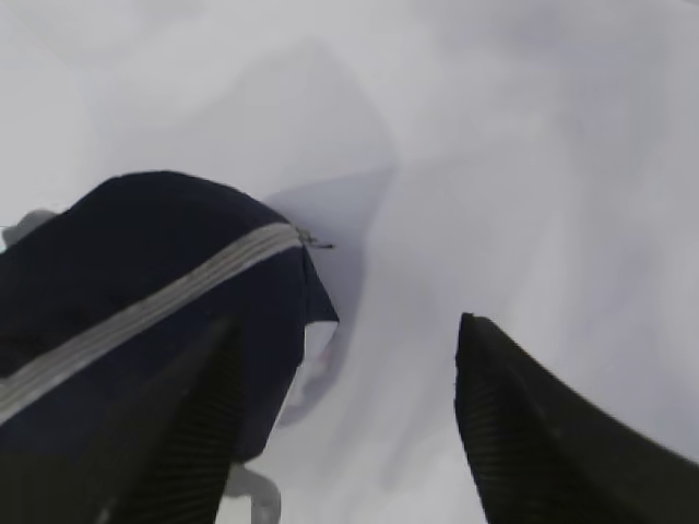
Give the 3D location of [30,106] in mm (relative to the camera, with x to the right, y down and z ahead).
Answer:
(-298, -126, 500)

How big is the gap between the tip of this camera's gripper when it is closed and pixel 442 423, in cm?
30.3

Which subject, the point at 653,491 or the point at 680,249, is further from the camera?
the point at 680,249

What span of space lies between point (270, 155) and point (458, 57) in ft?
0.584

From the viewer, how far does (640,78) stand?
1.389 feet

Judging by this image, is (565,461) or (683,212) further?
(683,212)

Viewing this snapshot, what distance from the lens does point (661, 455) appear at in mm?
70

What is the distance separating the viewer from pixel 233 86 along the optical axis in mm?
475

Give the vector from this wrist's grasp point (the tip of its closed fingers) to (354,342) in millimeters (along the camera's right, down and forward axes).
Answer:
(3, 53, 296)

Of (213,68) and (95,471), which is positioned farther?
(213,68)

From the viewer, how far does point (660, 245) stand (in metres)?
0.396

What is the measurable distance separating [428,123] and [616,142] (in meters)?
0.144

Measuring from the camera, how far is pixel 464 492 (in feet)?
1.261

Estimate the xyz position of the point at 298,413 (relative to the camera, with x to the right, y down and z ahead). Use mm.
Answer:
(-41, 132, 414)

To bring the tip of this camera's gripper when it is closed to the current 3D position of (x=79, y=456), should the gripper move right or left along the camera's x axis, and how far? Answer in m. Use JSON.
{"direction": "left", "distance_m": 0.034}

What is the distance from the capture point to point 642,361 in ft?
1.254

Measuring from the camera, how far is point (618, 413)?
37.8 centimetres

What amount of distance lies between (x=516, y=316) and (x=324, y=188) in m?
0.181

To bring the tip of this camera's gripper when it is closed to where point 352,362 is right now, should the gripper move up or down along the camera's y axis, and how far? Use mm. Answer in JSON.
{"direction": "down", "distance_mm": 68}

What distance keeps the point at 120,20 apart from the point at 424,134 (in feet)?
1.012

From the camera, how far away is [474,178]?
427mm

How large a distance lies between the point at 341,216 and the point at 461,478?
8.49 inches

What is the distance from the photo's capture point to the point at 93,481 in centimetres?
6.4

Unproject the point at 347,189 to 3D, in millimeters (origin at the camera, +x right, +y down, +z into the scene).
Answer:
(-3, -44, 442)

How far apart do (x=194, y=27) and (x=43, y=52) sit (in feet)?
0.492
